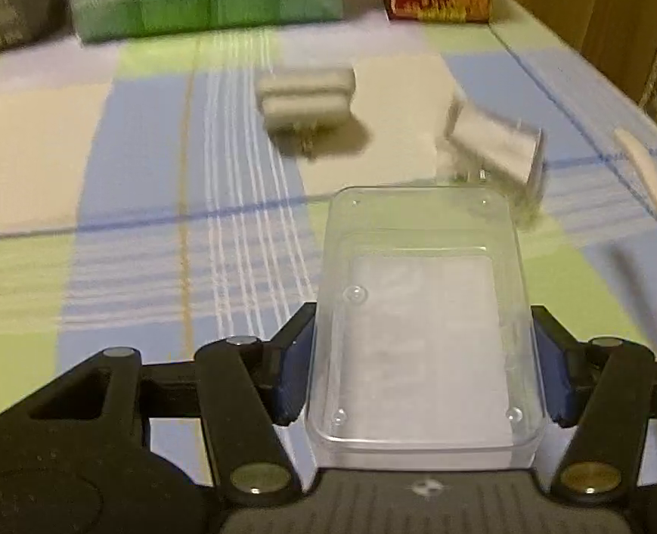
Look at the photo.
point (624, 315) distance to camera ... 0.275 m.
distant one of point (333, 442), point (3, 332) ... Point (3, 332).
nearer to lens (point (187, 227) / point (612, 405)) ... Point (612, 405).
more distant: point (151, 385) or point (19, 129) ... Point (19, 129).
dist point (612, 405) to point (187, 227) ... 0.276 m.
